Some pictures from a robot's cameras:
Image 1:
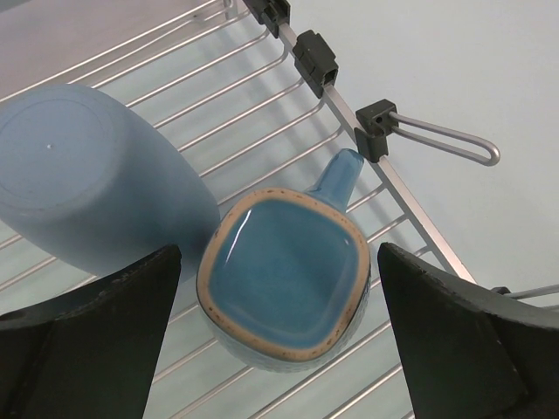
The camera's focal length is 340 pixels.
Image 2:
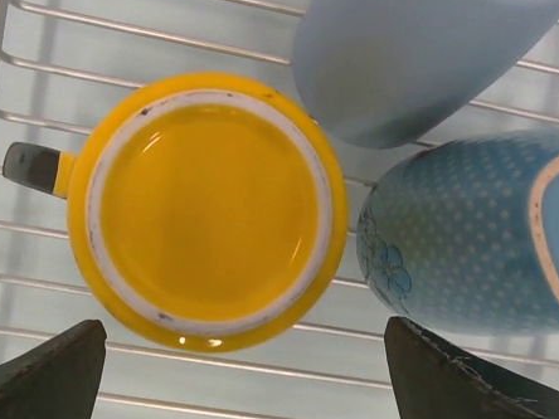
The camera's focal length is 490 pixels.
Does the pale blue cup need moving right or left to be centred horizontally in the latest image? left
